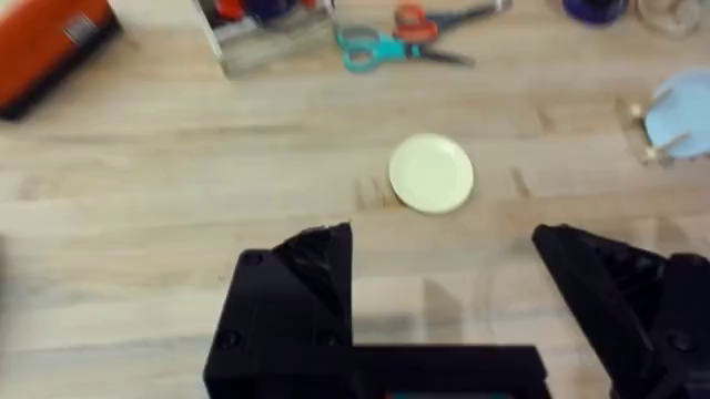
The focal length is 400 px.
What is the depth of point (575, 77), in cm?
61.8
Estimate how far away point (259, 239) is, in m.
0.515
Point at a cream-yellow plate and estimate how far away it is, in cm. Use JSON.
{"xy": [429, 162], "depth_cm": 55.6}
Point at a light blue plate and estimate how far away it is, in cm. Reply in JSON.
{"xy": [679, 115], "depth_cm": 54.1}
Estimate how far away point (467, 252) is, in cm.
52.4
